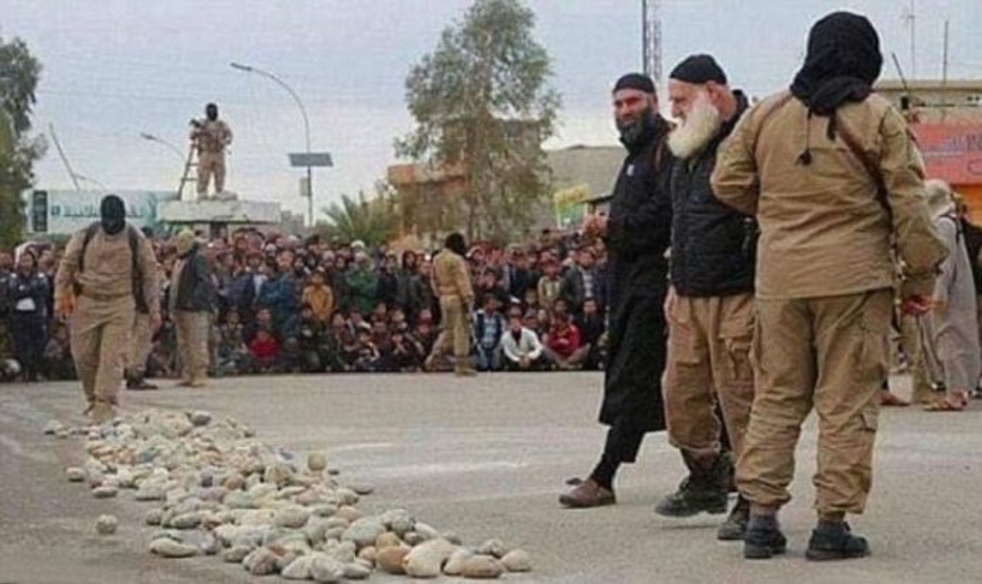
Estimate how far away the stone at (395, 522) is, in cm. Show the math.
Opposite edges: (380, 521), (415, 521)
Real size ≈ 14.9 cm
Size in the image = 415 - 380 = 35 px
Focal length ≈ 1970 px
Distance = focal length * real size / size in the image = 1970 * 14.9 / 35 = 838.7 cm
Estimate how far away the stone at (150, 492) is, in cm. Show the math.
Opposite edges: (134, 494), (166, 491)
Real size ≈ 16.8 cm
Size in the image = sqrt((166 - 134)^2 + (494 - 491)^2) = 32 px
Distance = focal length * real size / size in the image = 1970 * 16.8 / 32 = 1034.2 cm
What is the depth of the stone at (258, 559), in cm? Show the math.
Opposite edges: (243, 561), (278, 561)
Real size ≈ 13.9 cm
Size in the image = 278 - 243 = 35 px
Distance = focal length * real size / size in the image = 1970 * 13.9 / 35 = 782.4 cm
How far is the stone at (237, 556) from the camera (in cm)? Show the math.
Opposite edges: (224, 550), (252, 550)
Real size ≈ 11.7 cm
Size in the image = 252 - 224 = 28 px
Distance = focal length * real size / size in the image = 1970 * 11.7 / 28 = 823.2 cm
